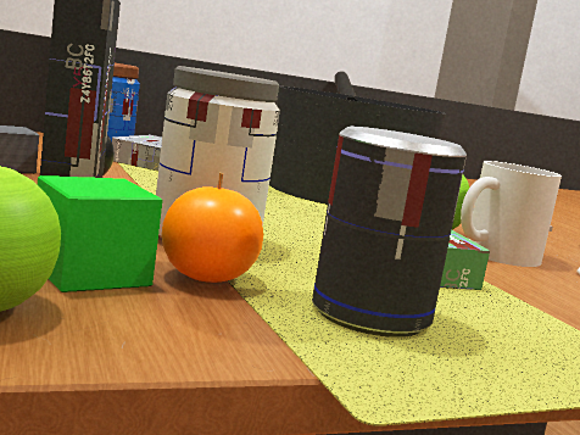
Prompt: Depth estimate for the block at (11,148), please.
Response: 67.4 centimeters from the camera.

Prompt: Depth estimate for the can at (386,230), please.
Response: 37.8 centimeters from the camera.

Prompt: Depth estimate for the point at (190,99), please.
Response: 48.4 centimeters from the camera.

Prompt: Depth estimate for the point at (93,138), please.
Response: 51.2 centimeters from the camera.

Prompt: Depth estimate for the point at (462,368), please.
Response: 36.6 centimeters from the camera.

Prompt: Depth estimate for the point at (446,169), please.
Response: 37.8 centimeters from the camera.

